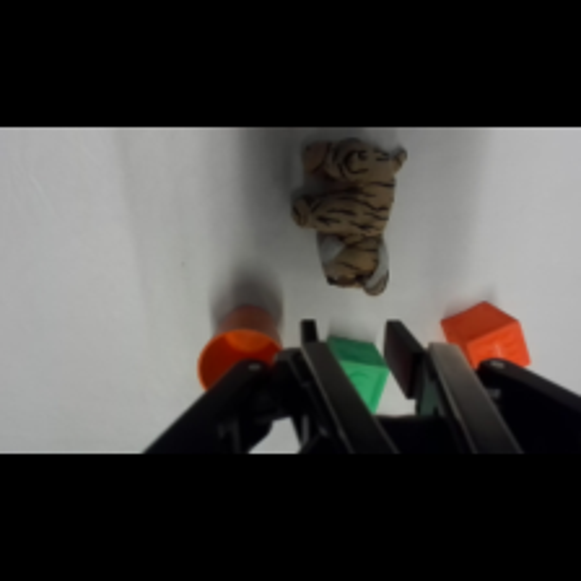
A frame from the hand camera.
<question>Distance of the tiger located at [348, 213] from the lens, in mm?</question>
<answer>It's about 267 mm away.</answer>
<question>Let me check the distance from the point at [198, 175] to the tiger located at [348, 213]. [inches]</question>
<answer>Straight line: 5.8 in.</answer>
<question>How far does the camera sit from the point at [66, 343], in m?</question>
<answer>The depth is 0.343 m.</answer>
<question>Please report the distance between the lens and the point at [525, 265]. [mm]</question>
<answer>I'd say 343 mm.</answer>
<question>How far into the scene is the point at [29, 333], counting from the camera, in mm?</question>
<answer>The camera is 337 mm from the point at [29, 333].</answer>
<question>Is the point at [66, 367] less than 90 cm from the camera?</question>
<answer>yes</answer>
